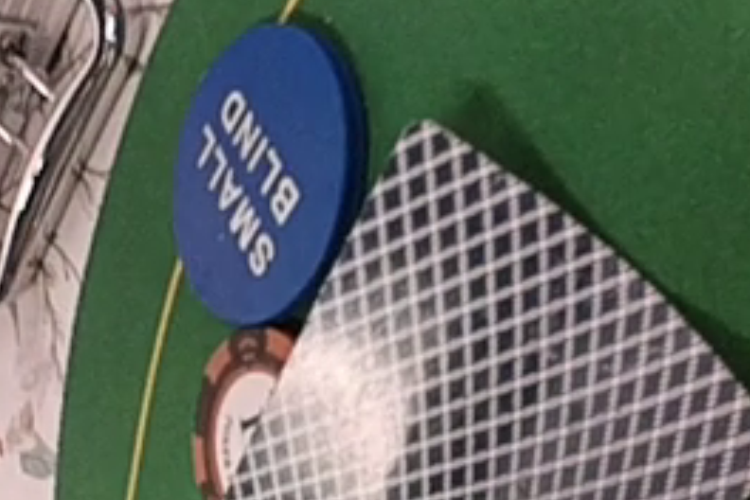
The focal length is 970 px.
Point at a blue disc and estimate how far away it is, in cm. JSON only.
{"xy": [268, 180], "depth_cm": 14.5}
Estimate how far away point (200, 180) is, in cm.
15.8
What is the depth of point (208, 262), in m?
0.156
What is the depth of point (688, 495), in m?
0.095
